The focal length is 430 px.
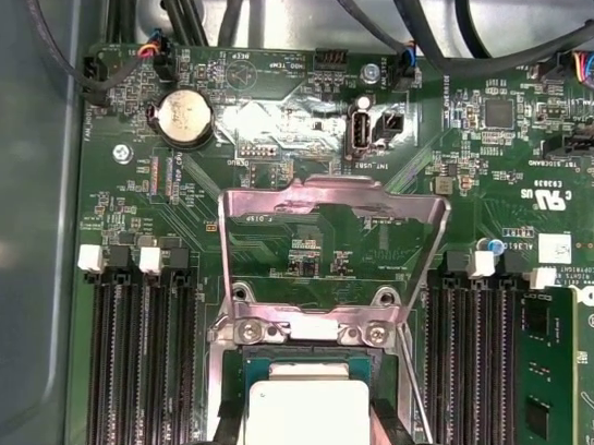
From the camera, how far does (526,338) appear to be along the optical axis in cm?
15.5

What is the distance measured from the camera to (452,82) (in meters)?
0.175

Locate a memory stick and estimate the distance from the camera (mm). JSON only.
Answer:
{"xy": [544, 374], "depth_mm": 145}

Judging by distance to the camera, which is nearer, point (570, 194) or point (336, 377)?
point (336, 377)

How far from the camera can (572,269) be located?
0.170 m

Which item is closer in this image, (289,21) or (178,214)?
(178,214)

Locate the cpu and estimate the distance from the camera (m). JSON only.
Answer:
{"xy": [307, 429], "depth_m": 0.141}

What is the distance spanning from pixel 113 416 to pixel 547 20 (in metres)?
0.241

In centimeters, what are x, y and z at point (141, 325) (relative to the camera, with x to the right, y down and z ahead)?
(-5.7, 3.8, 15.6)

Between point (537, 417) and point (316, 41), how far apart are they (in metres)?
0.166

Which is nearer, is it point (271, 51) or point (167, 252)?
point (167, 252)

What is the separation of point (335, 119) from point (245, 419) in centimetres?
11.4

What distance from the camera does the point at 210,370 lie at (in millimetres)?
156

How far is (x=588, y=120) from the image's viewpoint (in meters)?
0.176

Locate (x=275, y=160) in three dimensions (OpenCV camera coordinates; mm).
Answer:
(-8, -24, 167)

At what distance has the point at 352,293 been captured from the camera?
164 millimetres

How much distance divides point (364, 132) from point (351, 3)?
1.78 inches

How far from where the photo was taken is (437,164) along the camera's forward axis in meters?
0.171

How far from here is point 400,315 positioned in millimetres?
150
